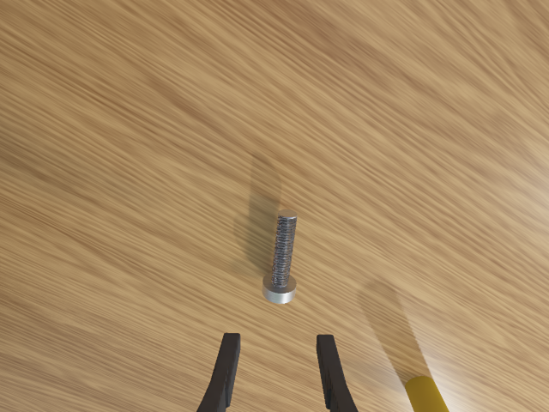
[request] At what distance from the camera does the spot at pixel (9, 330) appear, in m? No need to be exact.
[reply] Approx. 0.24 m.
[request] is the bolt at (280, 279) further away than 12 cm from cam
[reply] Yes.
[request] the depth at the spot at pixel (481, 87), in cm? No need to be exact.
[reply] Approx. 15 cm.
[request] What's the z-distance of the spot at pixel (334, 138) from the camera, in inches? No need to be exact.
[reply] Approx. 7 in.
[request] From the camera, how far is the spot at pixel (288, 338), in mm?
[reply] Approx. 230 mm.
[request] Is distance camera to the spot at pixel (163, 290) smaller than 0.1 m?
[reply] No.
